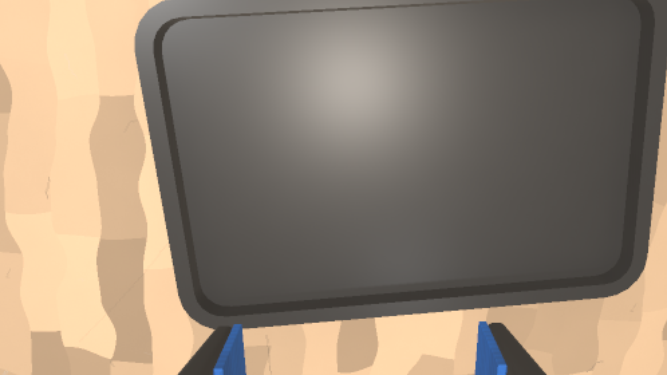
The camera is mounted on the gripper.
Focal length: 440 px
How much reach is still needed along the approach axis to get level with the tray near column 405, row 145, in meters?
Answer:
~0.111 meters
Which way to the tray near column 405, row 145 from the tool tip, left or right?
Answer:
right
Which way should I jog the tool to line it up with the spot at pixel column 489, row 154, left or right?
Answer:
right
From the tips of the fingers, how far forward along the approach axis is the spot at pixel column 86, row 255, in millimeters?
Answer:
~106 millimeters
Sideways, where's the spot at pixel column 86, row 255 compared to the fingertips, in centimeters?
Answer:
left by 12.9 centimeters
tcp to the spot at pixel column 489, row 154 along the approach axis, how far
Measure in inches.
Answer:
~4.4 inches
